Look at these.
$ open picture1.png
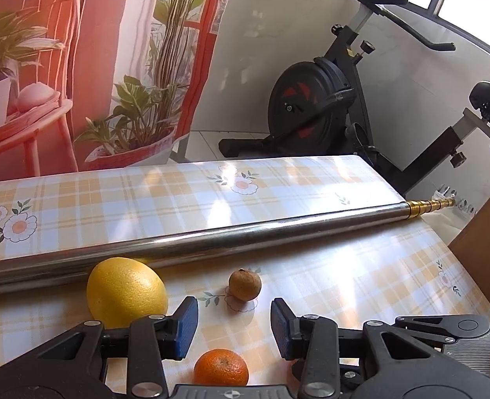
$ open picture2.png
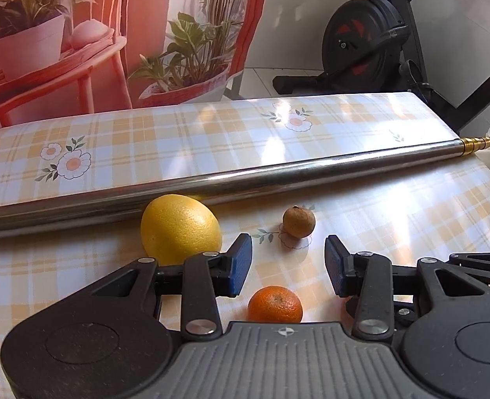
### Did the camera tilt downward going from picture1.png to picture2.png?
yes

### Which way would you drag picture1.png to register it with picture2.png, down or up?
up

